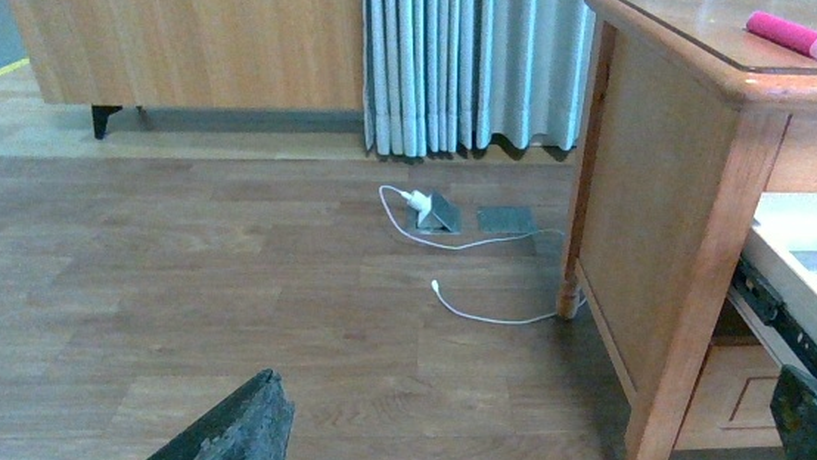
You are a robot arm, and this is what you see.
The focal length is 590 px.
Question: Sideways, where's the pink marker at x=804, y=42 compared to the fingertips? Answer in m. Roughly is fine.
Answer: right: 0.24

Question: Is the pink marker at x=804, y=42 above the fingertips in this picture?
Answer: yes

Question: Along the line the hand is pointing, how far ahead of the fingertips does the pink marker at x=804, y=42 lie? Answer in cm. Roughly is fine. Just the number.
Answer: 37

